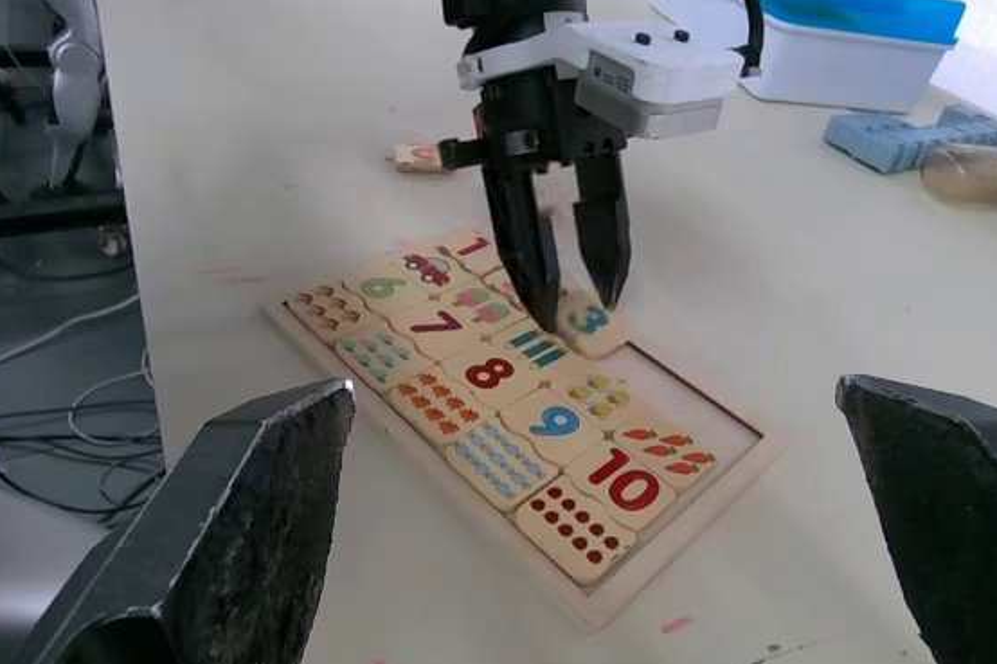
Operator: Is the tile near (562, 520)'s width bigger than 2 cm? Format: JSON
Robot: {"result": true}
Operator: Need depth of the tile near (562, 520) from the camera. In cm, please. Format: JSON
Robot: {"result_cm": 24.3}
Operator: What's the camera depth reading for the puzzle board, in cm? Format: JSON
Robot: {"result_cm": 26.3}
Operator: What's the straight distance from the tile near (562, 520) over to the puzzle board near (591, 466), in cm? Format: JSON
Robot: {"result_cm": 2.8}
